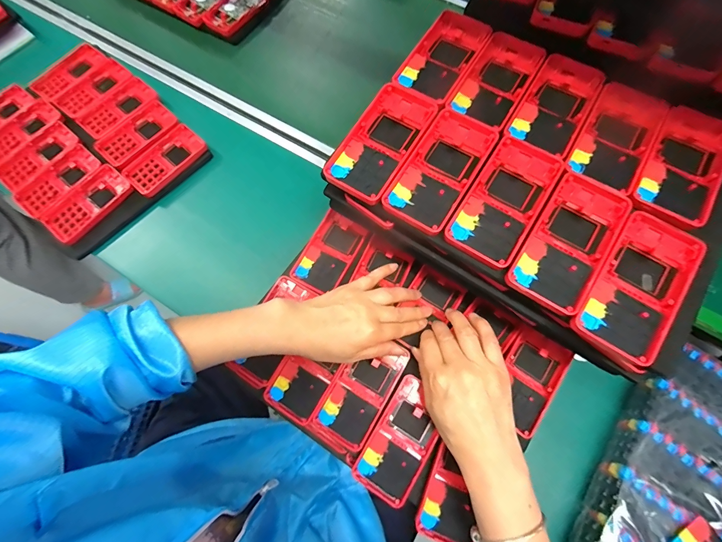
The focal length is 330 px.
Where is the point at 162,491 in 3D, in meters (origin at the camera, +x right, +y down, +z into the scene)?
(-0.185, 0.205, 0.312)

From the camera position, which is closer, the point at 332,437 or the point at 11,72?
the point at 332,437

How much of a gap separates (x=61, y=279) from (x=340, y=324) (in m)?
1.173

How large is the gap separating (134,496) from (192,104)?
55.0 centimetres

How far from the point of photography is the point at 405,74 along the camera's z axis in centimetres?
36.1

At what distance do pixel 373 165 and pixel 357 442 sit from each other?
0.295 m

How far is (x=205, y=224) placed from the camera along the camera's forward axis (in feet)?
1.919

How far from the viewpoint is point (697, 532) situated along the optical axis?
32.9cm

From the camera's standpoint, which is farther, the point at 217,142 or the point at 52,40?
the point at 52,40

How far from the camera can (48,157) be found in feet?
1.778

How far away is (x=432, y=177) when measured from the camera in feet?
1.044

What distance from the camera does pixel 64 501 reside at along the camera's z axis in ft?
0.784

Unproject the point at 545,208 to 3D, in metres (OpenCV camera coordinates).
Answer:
(0.165, -0.056, 0.301)

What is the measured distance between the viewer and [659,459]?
0.352 m

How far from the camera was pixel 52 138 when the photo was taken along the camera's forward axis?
548 millimetres

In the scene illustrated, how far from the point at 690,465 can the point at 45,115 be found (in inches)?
40.00

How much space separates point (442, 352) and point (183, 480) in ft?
0.964

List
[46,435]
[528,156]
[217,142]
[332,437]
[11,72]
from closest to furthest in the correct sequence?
[46,435] → [528,156] → [332,437] → [217,142] → [11,72]

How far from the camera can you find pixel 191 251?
0.588 m

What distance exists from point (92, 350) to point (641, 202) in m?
0.503

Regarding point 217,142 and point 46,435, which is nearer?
point 46,435

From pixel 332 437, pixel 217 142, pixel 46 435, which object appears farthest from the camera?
pixel 217 142

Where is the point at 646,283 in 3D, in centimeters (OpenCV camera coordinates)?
(24.6, 1.1, 28.9)
